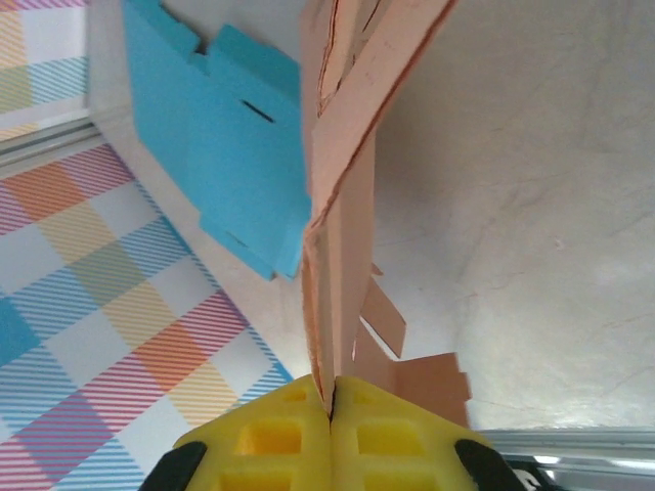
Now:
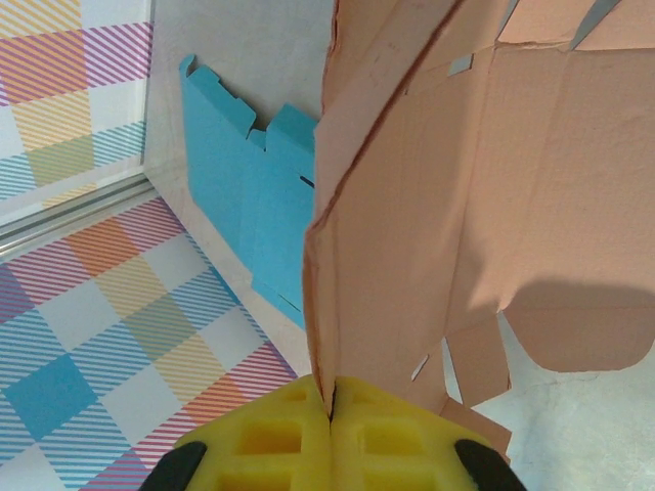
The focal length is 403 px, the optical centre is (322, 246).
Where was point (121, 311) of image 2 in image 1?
[66, 256]
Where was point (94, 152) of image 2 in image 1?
[32, 88]
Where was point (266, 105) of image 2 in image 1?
[207, 27]
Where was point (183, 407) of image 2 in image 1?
[132, 352]
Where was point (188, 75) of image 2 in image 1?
[129, 1]
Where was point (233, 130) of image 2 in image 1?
[176, 56]
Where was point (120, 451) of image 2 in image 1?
[66, 392]
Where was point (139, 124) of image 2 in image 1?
[81, 60]
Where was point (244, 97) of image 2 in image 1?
[186, 21]
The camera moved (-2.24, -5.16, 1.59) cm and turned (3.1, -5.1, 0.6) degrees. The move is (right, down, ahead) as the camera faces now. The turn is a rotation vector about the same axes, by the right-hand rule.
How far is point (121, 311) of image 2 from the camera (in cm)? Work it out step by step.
Same point in image 1: (66, 256)
Lens distortion: small
With the camera's turn undone = (66, 256) rotated by (-3.1, 5.1, -0.6) degrees = (113, 279)
Disparity in y = 279 - 311 = -32 px
Pixels from centre = 279 - 246 = 33 px
Depth = (focal length * move down - pixels from centre * move ahead) / disparity = (403 * (-5.16) - 33 * 1.59) / (-32) = (-2079.48 - 52.47) / (-32) = -2131.95 / (-32) = 66.6 cm
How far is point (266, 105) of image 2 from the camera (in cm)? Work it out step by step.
Same point in image 1: (207, 27)
Lens distortion: small
With the camera's turn undone = (207, 27) rotated by (-3.1, 5.1, -0.6) degrees = (245, 60)
Disparity in y = 60 - 105 = -45 px
Pixels from centre = 60 - 246 = -186 px
Depth = (focal length * move down - pixels from centre * move ahead) / disparity = (403 * (-5.16) - (-186) * 1.59) / (-45) = (-2079.48 - (-295.74)) / (-45) = -1783.74 / (-45) = 39.6 cm
